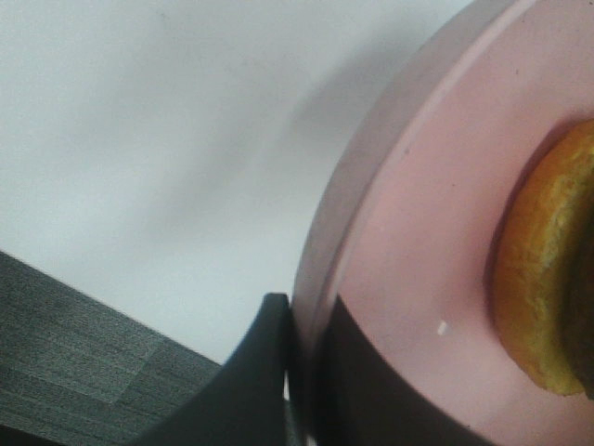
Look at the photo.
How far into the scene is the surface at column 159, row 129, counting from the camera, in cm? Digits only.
20.4

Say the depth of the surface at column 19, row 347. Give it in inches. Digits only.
37.3

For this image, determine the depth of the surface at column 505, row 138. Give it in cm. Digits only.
12.4

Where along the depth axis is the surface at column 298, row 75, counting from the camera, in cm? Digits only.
22.7

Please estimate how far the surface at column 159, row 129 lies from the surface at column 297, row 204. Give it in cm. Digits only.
8.1

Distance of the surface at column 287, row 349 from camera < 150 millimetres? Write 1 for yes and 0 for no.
1

